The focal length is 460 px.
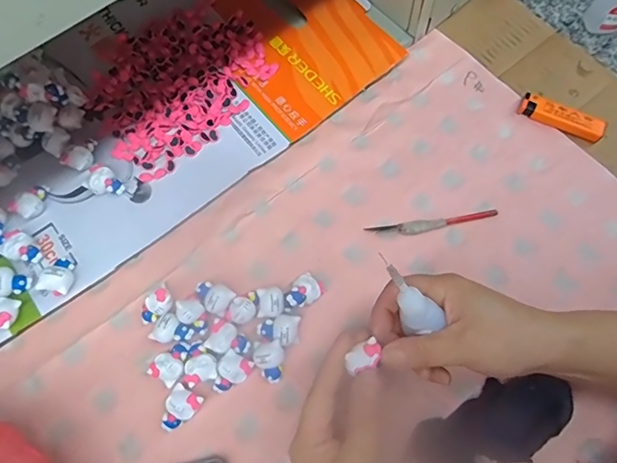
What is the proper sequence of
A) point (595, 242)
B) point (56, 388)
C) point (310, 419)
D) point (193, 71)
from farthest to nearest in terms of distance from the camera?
point (193, 71), point (595, 242), point (56, 388), point (310, 419)

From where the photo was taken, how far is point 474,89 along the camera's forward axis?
47.8 cm

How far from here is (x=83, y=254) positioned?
1.334 feet

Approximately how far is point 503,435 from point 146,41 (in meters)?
0.493

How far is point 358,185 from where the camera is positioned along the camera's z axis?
1.446ft

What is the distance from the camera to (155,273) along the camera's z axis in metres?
0.408

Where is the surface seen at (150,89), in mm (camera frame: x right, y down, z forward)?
(-160, -143, 463)

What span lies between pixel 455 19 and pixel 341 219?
274 millimetres

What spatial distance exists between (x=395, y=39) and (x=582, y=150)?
220 mm

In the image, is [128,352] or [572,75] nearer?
[128,352]

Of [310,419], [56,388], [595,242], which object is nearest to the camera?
[310,419]

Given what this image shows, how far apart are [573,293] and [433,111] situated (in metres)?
0.219

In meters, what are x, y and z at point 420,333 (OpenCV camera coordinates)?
(0.073, 0.067, 0.301)

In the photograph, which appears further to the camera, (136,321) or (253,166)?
(253,166)

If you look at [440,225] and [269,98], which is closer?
[440,225]

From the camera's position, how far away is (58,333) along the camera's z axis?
39.0 centimetres

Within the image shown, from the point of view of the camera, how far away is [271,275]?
16.20 inches

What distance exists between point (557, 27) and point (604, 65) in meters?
0.068

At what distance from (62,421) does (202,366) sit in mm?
120

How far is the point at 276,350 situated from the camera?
37.0 cm

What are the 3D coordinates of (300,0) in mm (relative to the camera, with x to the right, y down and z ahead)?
(-9, -255, 506)

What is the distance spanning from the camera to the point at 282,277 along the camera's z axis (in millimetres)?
410

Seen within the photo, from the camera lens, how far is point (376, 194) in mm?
436
